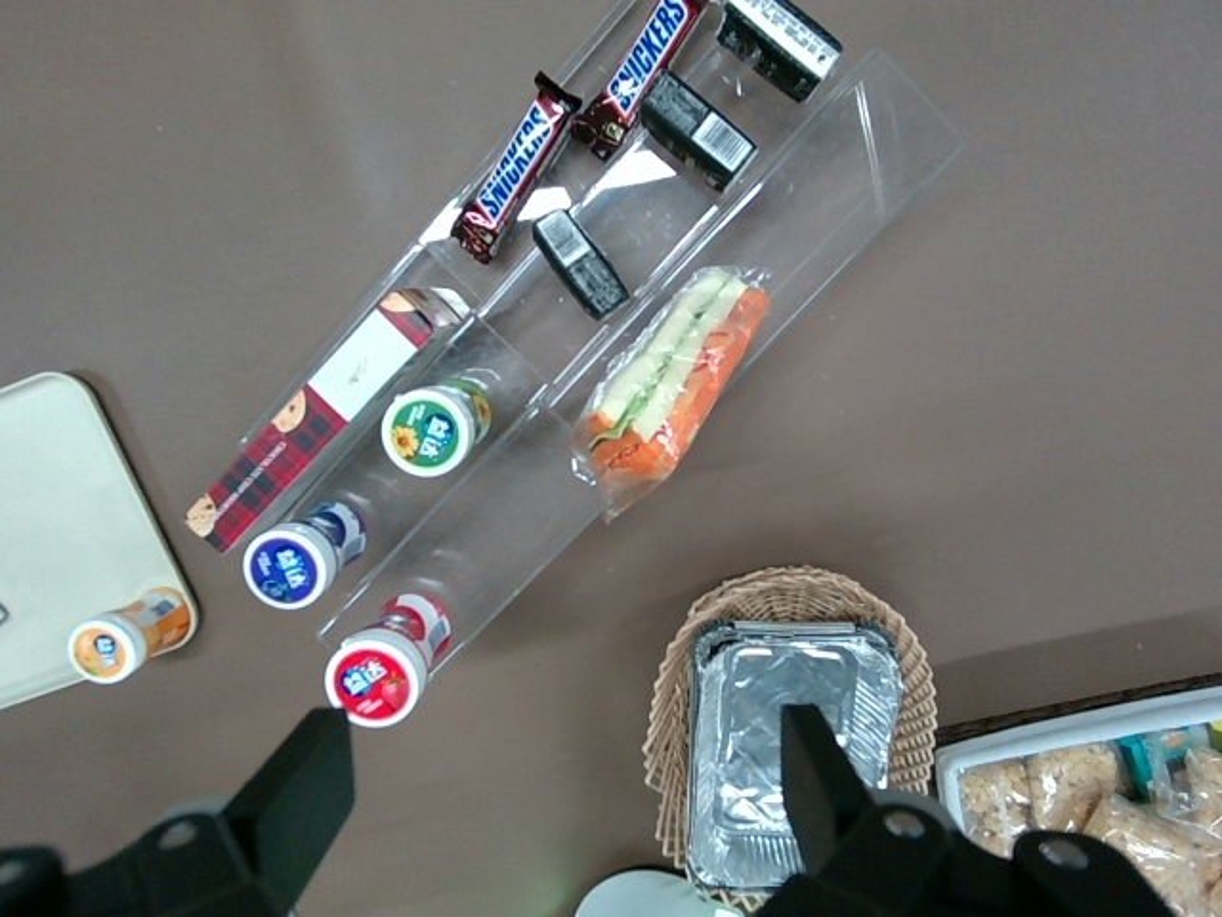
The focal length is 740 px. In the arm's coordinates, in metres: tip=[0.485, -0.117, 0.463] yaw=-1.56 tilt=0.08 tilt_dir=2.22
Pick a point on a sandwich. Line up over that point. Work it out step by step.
Sandwich: pixel (674, 394)
Where the gripper would land: (632, 482)
Offset right in the picture ≈ 0.021 m
Offset up in the picture ≈ 0.045 m
Picture right, in the arm's axes = (cos(yaw), sin(yaw)) = (cos(-1.56), sin(-1.56)) = (0.011, -1.000)
Picture up, in the arm's axes = (-sin(yaw), cos(yaw)) = (1.000, 0.011)
Move = offset right · picture right + offset up · picture up = 0.021 · (0.011, -1.000) + 0.045 · (1.000, 0.011) = (0.045, -0.021) m
Goal = tip + move = (0.485, -0.117) + (0.045, -0.021) = (0.530, -0.138) m
Length of the move = √(0.045² + (-0.021)²) = 0.050 m
Lined up before the move (within 0.02 m)? 0.050 ≥ 0.02, so no
